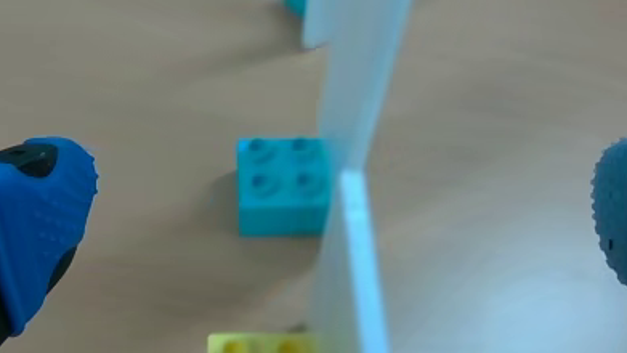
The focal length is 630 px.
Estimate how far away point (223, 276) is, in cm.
22.2
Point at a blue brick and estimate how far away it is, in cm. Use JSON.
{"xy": [281, 172], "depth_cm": 22.6}
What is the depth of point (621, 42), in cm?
34.0
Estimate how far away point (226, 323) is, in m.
0.211
